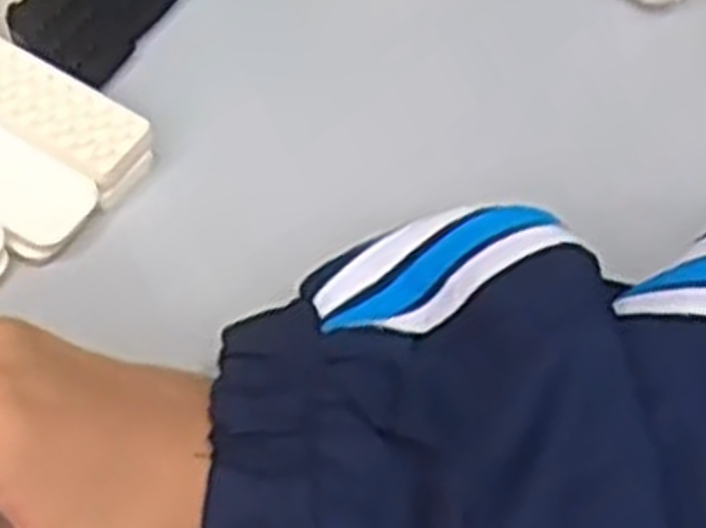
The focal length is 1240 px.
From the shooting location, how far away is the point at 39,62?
0.390 m

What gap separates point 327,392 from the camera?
0.302 metres

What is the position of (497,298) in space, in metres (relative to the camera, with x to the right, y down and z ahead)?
(0.036, 0.009, 0.314)

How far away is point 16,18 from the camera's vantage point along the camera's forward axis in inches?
15.43

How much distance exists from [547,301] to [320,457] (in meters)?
0.069

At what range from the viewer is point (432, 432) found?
28.7 centimetres

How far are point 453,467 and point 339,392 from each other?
0.112 ft

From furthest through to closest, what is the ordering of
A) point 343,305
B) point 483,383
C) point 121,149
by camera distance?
point 121,149
point 343,305
point 483,383

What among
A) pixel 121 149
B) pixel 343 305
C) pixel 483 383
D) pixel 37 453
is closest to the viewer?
pixel 37 453

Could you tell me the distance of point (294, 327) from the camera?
1.101 feet

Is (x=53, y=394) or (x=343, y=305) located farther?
(x=343, y=305)

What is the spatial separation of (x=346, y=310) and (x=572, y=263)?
6.3 centimetres

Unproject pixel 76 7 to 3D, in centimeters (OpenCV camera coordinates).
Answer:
(-9.0, -8.4, 40.0)

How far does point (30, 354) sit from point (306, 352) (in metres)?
0.071

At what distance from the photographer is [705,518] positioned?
28.4 centimetres

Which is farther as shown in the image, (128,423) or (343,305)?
(343,305)

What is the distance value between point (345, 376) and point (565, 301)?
0.189 ft

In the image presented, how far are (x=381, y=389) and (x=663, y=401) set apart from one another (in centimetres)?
6.6

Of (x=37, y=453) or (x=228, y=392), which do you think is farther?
(x=228, y=392)

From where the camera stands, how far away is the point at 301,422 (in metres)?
0.297

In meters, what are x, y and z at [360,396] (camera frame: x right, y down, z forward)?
(0.002, 0.031, 0.299)

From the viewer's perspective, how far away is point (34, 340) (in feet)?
0.935

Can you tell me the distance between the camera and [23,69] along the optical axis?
390mm
